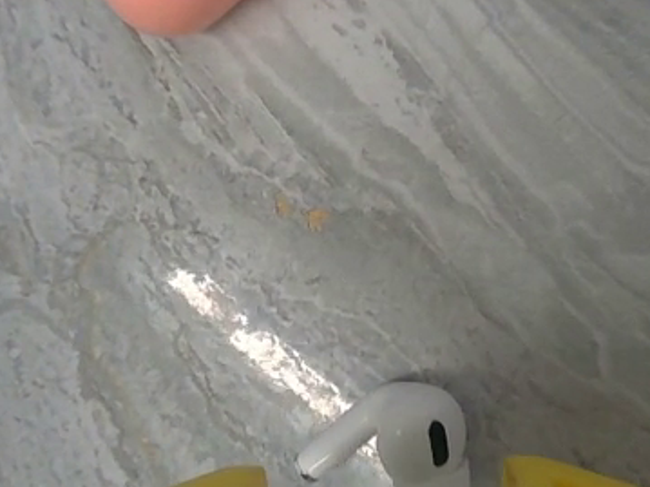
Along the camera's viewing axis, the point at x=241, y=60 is 14 cm out.
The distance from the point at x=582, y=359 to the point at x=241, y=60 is 8 cm.
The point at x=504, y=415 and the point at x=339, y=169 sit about 5 cm from each other.
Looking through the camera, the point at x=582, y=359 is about 11 cm away.
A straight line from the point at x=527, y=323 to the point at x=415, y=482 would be 3 cm long.
